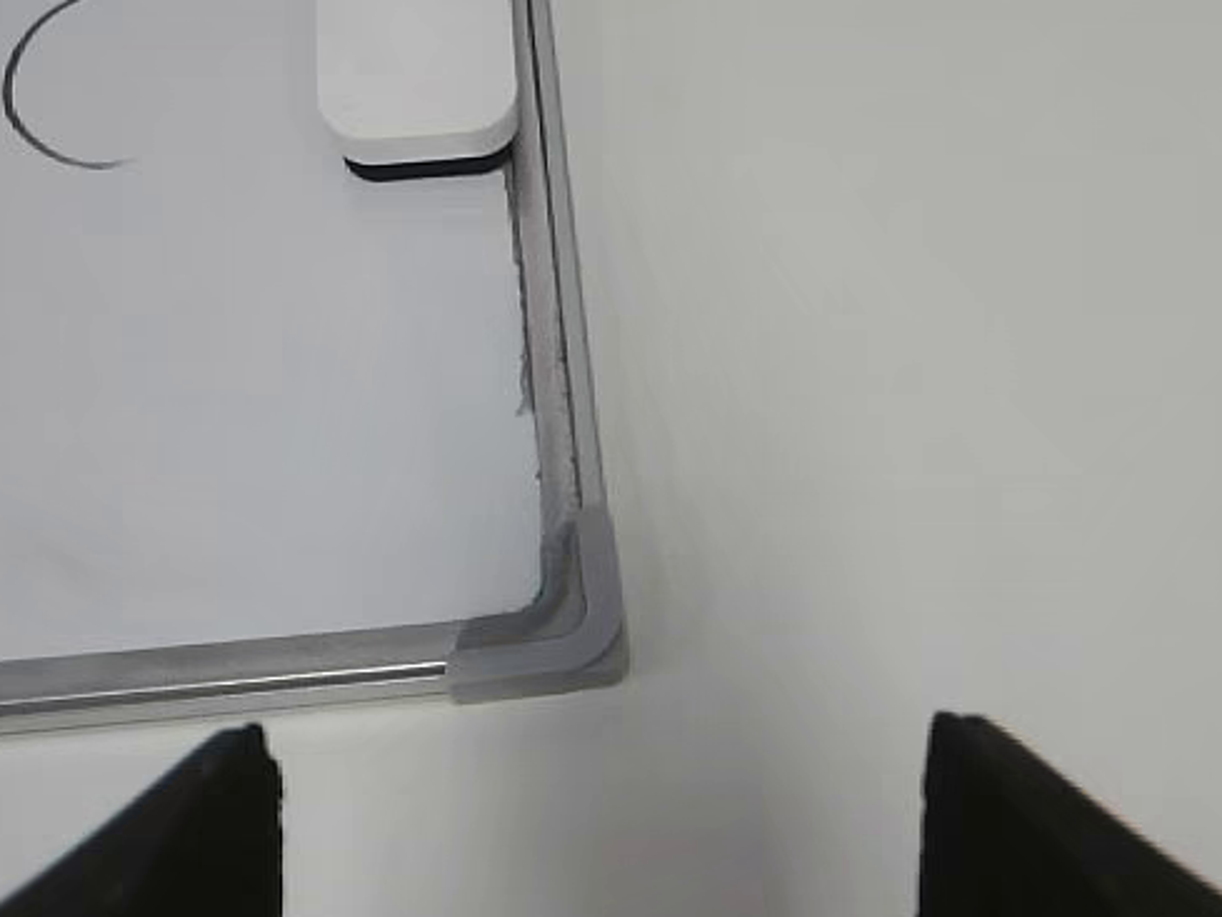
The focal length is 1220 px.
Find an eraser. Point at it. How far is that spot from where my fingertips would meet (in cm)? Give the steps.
Where the fingertips would meet: at (596, 805), depth ~ 12.1 cm
Eraser: at (418, 71), depth ~ 38.1 cm
Forward = object depth - fingertip depth = 38.1 - 12.1 = 26.0 cm
Right of the fingertips ~ -5.7 cm
Down from the fingertips ~ -17.3 cm
Straight-line distance = sqrt(forward**2 + right**2 + down**2) = sqrt(26.0**2 + (-5.7)**2 + (-17.3)**2) = 31.7 cm
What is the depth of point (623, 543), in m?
0.34
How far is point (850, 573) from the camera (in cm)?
33.7
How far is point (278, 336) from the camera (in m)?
0.36
